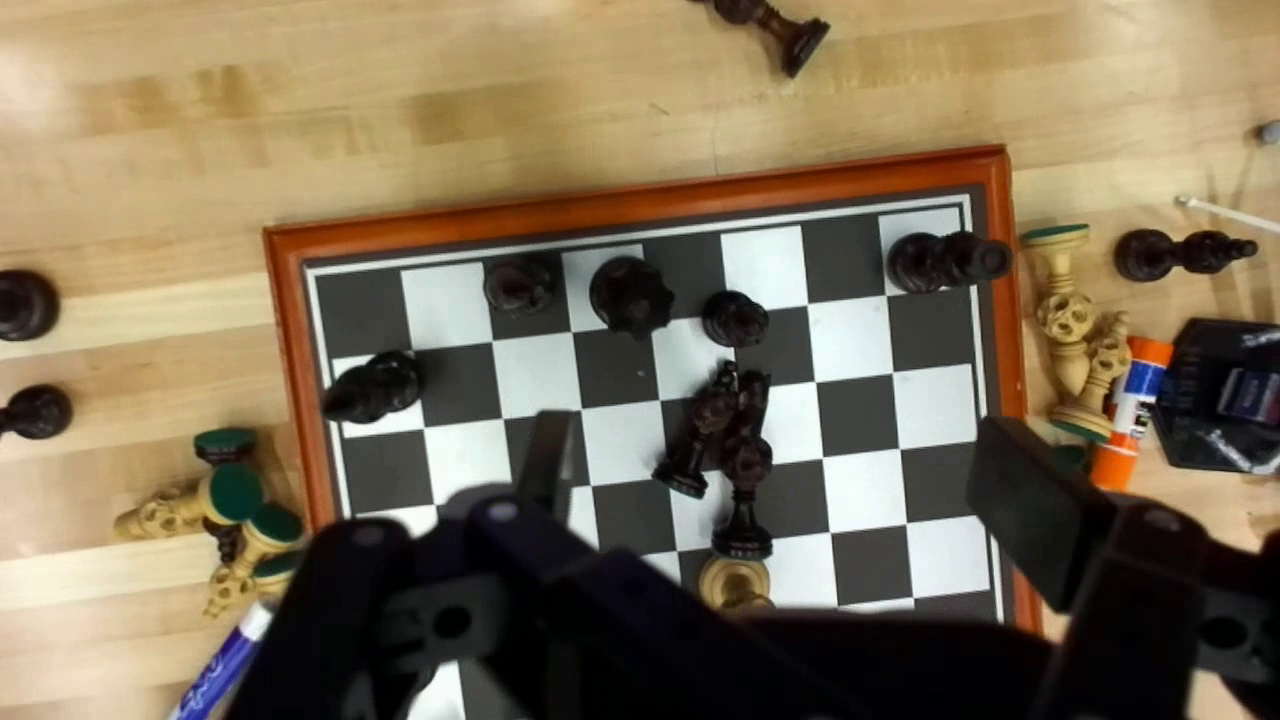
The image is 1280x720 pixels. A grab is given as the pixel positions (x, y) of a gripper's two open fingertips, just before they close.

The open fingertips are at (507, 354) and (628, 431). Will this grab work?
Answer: No

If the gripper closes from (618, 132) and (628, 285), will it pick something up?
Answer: No

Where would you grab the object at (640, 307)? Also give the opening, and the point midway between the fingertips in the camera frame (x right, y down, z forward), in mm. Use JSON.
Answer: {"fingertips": [[635, 361], [651, 247]], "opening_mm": 45, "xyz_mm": [1, -22, 286]}

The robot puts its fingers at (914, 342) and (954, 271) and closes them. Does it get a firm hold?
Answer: No

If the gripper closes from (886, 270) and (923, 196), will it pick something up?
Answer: No

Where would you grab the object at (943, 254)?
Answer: [[947, 208], [956, 312]]

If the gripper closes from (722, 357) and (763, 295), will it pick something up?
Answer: Yes

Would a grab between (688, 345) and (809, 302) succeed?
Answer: No

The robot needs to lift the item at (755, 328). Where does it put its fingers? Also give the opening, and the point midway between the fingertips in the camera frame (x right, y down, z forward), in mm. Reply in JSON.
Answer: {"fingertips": [[705, 313], [771, 330]], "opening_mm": 32, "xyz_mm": [45, -18, 338]}

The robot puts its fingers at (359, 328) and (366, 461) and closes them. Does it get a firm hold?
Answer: Yes

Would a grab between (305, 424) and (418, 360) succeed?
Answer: Yes

